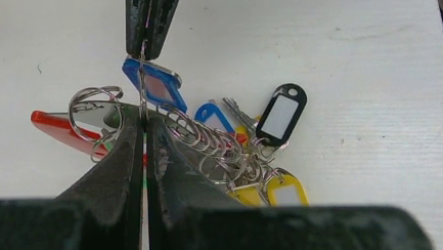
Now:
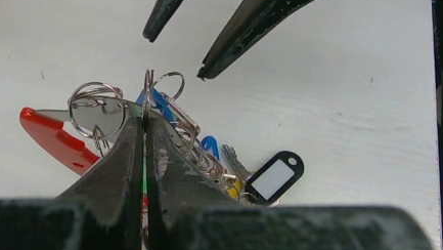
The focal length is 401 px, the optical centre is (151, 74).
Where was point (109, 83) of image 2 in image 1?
[104, 60]
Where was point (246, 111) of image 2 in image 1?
[242, 51]
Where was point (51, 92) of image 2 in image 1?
[53, 84]
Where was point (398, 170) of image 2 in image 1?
[408, 70]
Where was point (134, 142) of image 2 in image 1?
on the gripper
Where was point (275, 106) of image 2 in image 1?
[271, 38]
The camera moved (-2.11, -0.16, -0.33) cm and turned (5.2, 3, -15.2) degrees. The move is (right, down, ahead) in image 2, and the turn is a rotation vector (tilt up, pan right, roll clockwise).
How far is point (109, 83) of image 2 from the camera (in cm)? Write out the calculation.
In image 1: (104, 60)
Lens distortion: small
Without the rotation = (104, 60) rotated by (-5.2, -3, 15.2) degrees = (83, 81)
Shift in x = 83 - 109 = -26 px
Pixels from centre = 83 - 151 = -68 px
Depth = (focal length * move right - pixels from centre * move ahead) / shift = (401 * (-2.11) - (-68) * (-0.33)) / (-26) = (-846.11 - 22.44) / (-26) = -868.55 / (-26) = 33.4 cm
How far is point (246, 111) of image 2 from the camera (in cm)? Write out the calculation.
In image 1: (242, 51)
Lens distortion: small
Without the rotation = (242, 51) rotated by (-5.2, -3, 15.2) degrees = (219, 109)
Shift in x = 219 - 246 = -27 px
Pixels from centre = 219 - 151 = 68 px
Depth = (focal length * move right - pixels from centre * move ahead) / shift = (401 * (-2.11) - 68 * (-0.33)) / (-27) = (-846.11 - (-22.44)) / (-27) = -823.67 / (-27) = 30.5 cm
